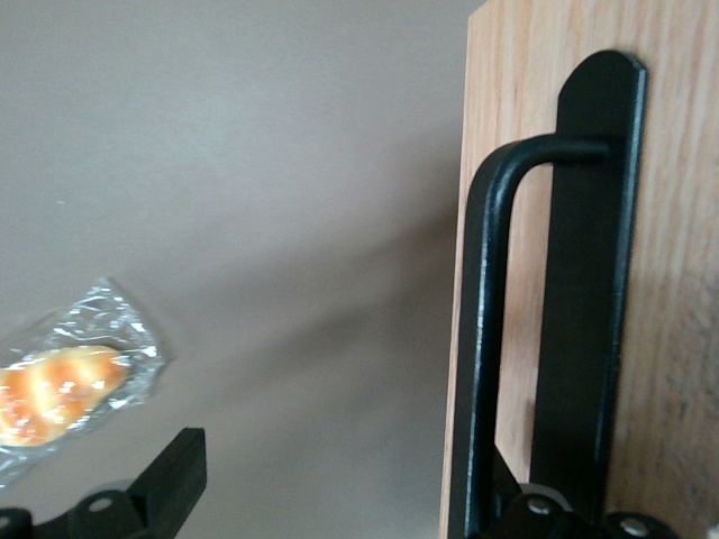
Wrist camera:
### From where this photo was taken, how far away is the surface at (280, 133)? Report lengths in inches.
12.8

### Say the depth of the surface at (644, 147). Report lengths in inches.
3.9

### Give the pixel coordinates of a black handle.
(483, 337)

